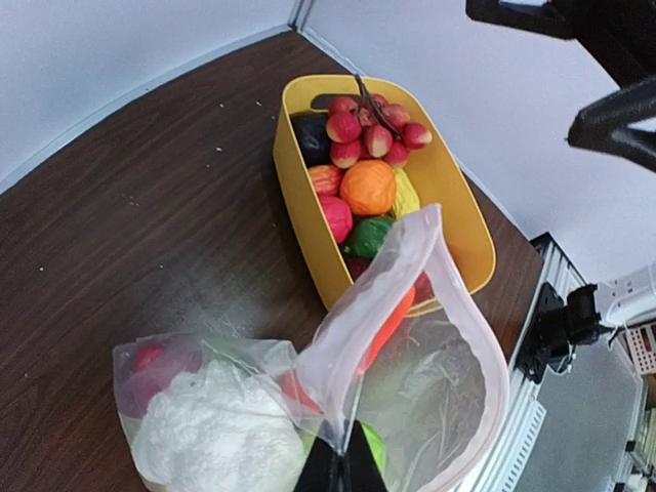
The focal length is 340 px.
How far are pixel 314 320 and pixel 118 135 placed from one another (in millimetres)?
367

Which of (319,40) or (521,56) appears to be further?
(319,40)

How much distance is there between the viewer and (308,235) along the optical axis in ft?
1.237

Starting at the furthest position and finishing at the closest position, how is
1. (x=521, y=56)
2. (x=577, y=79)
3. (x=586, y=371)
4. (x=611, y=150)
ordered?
(x=586, y=371) > (x=521, y=56) > (x=577, y=79) > (x=611, y=150)

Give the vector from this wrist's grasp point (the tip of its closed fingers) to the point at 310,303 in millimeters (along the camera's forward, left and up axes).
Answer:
(317, 33, -4)

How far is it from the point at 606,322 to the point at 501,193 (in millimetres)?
344

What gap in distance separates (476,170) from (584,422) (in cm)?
56.5

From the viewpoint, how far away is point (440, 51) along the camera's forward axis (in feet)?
1.712

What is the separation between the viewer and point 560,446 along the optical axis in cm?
46.9

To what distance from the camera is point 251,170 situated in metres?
0.447

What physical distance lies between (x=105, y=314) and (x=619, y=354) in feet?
3.328

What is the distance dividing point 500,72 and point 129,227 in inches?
23.90

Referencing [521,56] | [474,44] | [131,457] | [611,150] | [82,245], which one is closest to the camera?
[611,150]

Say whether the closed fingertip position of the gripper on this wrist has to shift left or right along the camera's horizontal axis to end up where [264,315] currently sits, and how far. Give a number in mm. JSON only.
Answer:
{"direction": "left", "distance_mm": 83}

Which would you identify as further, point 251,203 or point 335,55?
point 335,55

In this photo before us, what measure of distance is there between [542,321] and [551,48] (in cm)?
45.5

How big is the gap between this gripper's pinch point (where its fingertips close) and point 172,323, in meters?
0.308

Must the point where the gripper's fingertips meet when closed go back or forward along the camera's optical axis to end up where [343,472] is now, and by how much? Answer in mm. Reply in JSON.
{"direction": "back", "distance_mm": 21}

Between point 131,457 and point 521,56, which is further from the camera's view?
point 521,56

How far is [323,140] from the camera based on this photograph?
413mm

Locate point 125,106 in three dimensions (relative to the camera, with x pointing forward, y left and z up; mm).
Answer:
(412, 312, 223)

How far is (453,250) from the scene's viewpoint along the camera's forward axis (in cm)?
44.8

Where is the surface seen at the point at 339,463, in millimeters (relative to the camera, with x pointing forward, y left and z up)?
(72, -1, -49)

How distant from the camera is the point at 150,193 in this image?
383 millimetres

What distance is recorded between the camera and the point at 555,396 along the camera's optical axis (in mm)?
502

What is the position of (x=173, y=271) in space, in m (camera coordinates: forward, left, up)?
(0.364, 0.185, -0.016)

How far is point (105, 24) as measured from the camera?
0.300 meters
